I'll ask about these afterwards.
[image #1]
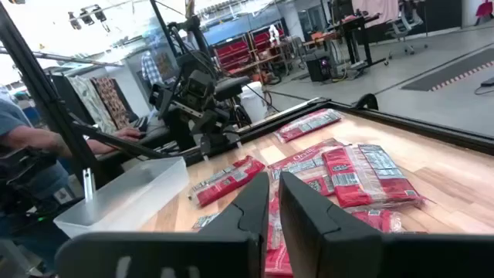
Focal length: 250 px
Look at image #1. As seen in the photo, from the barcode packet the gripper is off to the left.
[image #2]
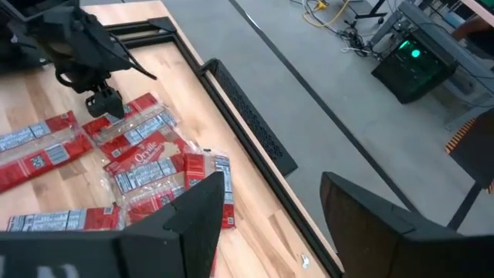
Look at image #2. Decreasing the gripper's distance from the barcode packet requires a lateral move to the left.
